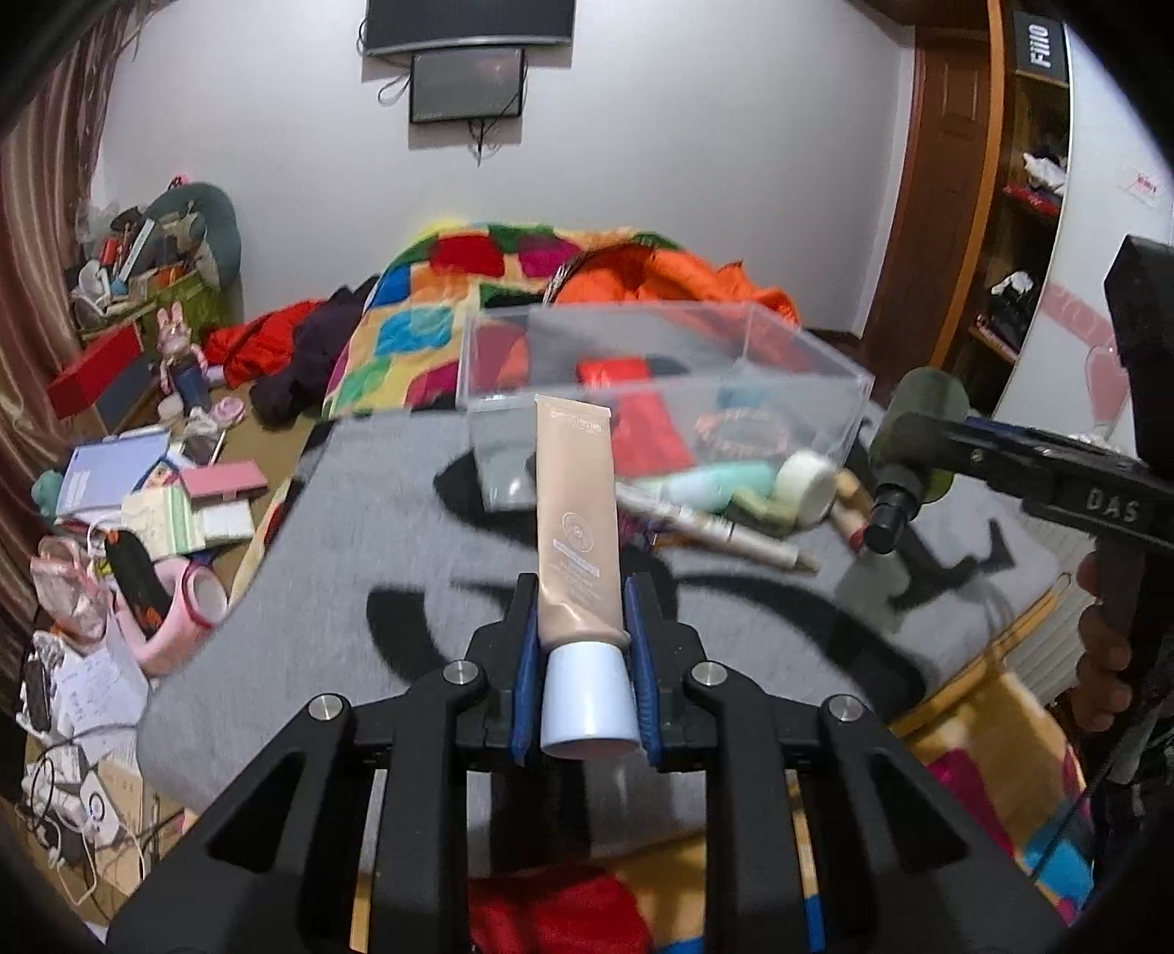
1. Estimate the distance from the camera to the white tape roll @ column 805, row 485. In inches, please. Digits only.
9.1
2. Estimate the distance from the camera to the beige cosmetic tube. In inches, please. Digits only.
3.3
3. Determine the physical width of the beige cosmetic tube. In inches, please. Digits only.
0.8
